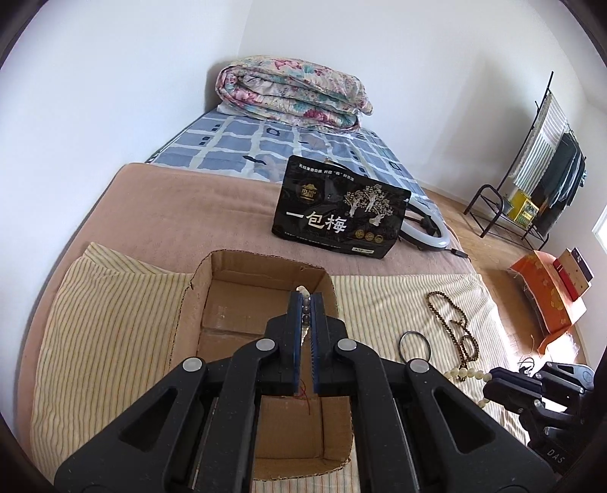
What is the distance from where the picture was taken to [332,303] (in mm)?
282

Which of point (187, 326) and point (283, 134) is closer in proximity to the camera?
point (187, 326)

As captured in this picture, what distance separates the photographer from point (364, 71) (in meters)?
1.21

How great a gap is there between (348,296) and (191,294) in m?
0.24

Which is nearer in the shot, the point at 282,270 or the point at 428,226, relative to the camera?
the point at 282,270

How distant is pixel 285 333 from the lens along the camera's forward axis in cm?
8.7

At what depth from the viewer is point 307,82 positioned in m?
0.85

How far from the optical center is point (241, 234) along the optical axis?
40.8 cm

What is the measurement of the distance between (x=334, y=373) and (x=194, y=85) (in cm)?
99.0

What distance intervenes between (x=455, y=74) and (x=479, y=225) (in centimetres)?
125.1

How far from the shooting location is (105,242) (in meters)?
0.29

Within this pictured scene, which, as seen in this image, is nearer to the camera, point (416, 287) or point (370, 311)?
point (370, 311)

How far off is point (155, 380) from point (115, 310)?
112mm

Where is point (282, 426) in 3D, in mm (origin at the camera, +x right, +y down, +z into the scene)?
(-25, 207, 197)

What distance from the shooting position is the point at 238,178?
0.53 metres

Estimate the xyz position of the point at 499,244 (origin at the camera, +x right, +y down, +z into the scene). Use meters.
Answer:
(1.797, 0.047, 1.599)

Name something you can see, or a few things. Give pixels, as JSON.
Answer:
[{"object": "orange bag", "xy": [549, 295]}, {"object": "clothes rack", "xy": [538, 182]}]

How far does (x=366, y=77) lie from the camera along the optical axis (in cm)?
123.7
